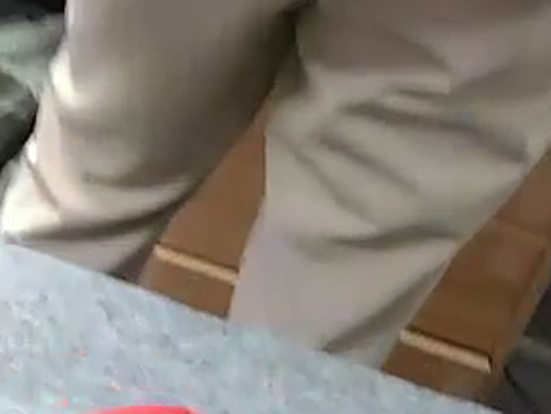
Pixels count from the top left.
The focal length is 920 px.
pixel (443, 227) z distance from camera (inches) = 23.0
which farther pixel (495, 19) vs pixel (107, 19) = pixel (107, 19)
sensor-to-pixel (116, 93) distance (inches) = 23.2
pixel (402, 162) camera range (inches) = 21.6
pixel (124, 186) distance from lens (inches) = 25.4
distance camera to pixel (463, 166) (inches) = 21.7
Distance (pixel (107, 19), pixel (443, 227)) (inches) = 9.5
